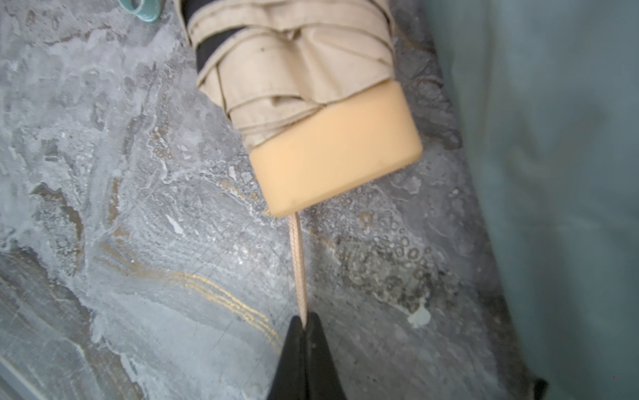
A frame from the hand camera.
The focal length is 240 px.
The z-distance from the camera to the spot at column 40, row 64 is 0.12 m.
The estimated depth of the handle at column 335, row 150 from the camera is 0.06 m.
The real-world distance between the handle at column 335, row 150 and the spot at column 101, row 248 is approximately 0.14 m.
The range from the camera to the cream-yellow umbrella at column 293, row 59 is 0.06 m.
From the viewpoint of this photo, the spot at column 453, row 287 is 0.09 m away.
Measured from the camera, the spot at column 367, row 316 is 0.10 m away.
